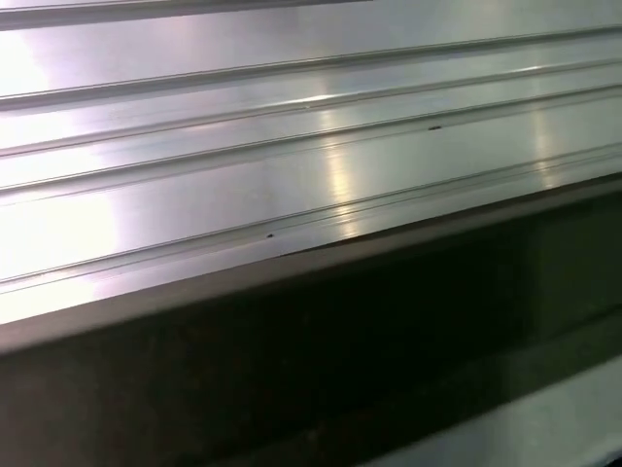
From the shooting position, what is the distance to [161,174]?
0.608 ft

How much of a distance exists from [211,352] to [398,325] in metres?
0.09

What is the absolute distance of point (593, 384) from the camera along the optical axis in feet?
0.74

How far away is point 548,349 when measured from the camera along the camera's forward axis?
0.714 ft

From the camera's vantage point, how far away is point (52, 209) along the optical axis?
0.569 feet

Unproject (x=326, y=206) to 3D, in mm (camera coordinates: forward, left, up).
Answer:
(209, -9, 17)

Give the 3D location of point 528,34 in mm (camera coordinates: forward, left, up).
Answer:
(236, -136, 125)

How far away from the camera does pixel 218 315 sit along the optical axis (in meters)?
0.13

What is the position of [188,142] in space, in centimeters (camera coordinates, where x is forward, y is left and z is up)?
(18.7, 5.9, 4.6)

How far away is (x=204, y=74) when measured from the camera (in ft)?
0.62

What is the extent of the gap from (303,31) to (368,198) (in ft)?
0.31

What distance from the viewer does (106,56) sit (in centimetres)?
17.9

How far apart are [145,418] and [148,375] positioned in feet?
0.06

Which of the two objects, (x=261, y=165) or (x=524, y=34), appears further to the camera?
(x=524, y=34)

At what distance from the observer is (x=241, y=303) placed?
0.446 feet

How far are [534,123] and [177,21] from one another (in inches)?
8.56

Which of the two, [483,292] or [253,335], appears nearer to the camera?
[253,335]

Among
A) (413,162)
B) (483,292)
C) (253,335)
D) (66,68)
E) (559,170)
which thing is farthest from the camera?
(559,170)

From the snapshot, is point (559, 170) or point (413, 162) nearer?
point (413, 162)

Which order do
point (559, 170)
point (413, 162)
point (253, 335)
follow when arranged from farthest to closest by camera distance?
point (559, 170)
point (413, 162)
point (253, 335)

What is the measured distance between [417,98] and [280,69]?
8.0 centimetres

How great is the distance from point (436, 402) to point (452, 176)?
4.94 inches

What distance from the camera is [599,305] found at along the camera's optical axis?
23.0 centimetres
